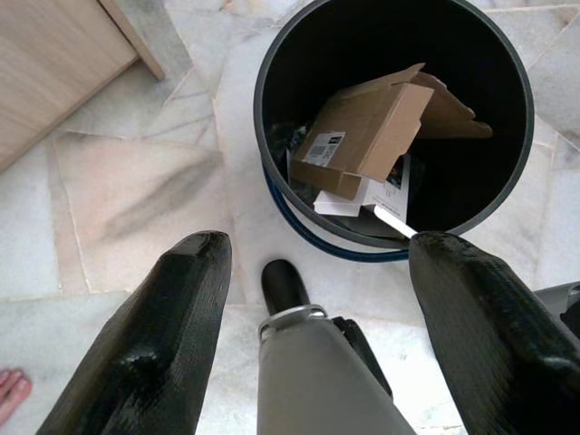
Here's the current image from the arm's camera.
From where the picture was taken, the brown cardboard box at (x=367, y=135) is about 16.4 inches away.
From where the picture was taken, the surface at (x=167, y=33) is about 27.2 inches away.
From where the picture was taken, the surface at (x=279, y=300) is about 23.0 inches away.
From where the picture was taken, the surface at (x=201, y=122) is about 26.6 inches away.
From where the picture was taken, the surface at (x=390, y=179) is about 20.4 inches away.
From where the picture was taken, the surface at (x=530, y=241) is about 26.5 inches away.
